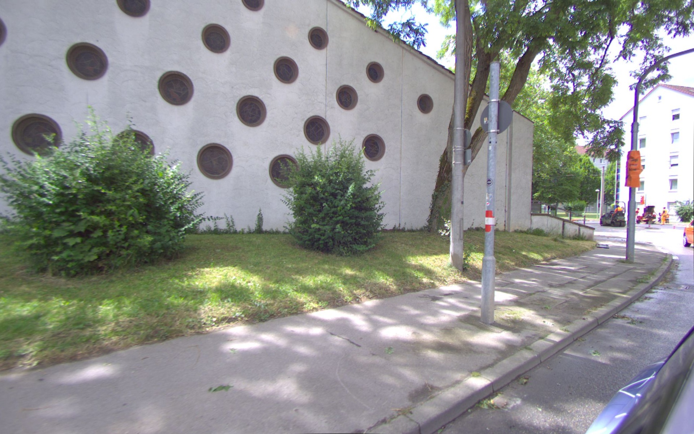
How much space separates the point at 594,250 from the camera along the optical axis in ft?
41.2

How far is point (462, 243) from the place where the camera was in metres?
7.38

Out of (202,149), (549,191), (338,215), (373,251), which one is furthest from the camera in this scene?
(549,191)

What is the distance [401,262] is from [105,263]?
497 cm

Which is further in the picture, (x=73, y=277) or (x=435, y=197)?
(x=435, y=197)

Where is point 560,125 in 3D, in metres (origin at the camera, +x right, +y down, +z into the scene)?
(8.22, -3.18, 13.53)

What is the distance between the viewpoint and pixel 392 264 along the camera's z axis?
22.9ft

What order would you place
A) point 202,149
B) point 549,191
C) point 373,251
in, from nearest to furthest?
point 373,251, point 202,149, point 549,191

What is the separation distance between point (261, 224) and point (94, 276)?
6064 millimetres

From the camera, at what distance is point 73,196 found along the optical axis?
15.0 feet

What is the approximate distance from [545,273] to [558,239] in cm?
601

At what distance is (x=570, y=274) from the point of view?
310 inches

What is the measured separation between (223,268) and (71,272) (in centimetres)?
191

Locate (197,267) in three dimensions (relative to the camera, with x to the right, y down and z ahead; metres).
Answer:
(-2.21, 0.80, 5.47)

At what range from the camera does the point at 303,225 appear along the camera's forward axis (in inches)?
295

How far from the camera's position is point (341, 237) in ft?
23.4

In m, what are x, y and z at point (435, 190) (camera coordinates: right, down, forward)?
(2.73, -0.64, 10.51)

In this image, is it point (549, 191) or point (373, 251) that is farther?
point (549, 191)

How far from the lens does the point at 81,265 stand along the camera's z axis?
4.74 m

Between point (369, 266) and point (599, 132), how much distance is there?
10587 millimetres

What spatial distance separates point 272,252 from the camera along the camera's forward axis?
268 inches

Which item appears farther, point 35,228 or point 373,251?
point 373,251

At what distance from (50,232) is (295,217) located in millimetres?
4388
